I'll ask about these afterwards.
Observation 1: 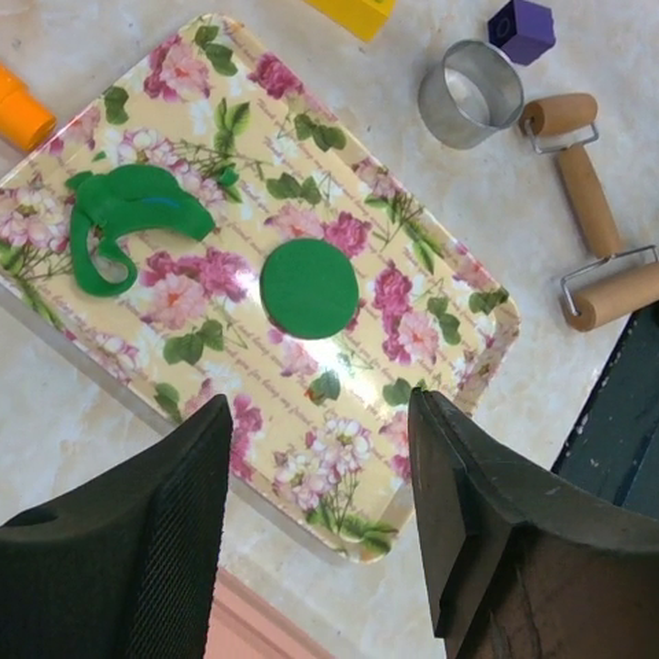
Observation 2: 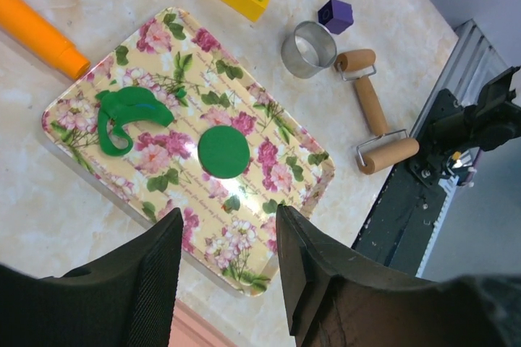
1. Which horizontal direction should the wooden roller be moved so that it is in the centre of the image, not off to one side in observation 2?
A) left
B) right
A
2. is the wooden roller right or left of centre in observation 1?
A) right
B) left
A
